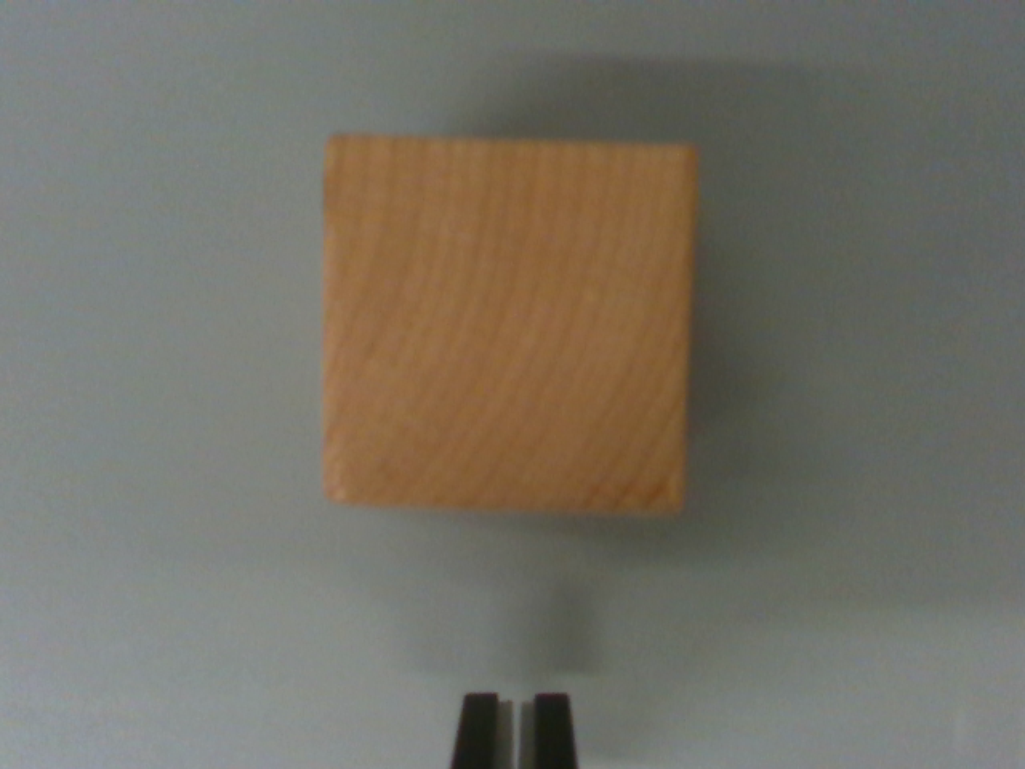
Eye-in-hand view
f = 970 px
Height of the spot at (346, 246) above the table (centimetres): 4.5
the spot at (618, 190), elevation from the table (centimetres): 4.5
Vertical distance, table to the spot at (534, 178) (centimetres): 4.5
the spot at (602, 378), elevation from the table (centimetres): 4.5
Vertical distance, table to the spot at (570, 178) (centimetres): 4.5
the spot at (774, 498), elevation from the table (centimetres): 0.0
